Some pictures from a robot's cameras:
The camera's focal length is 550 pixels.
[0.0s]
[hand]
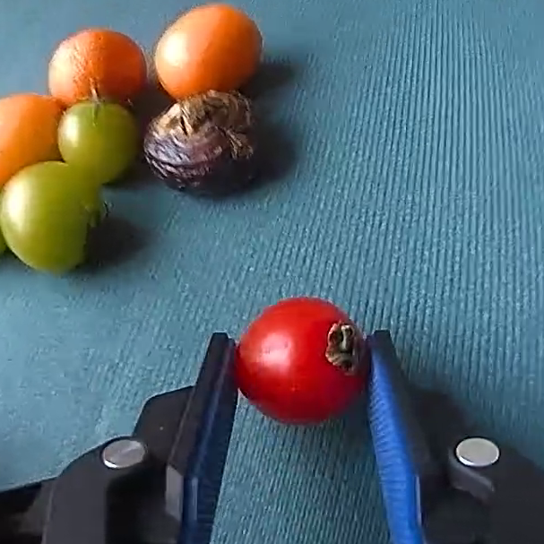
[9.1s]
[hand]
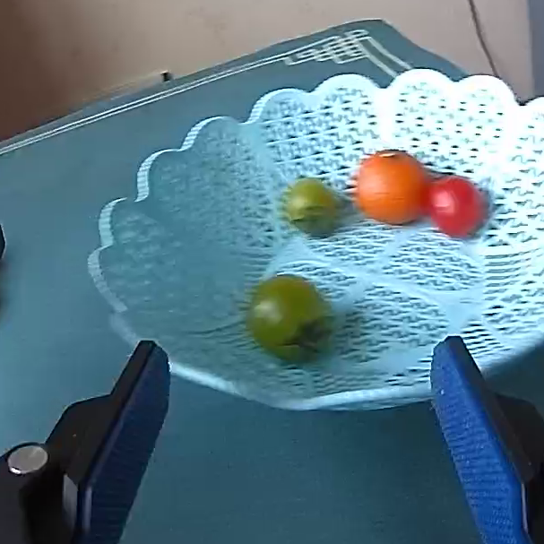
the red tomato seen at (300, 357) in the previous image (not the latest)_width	2.7 cm
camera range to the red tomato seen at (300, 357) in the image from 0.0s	10.6 cm
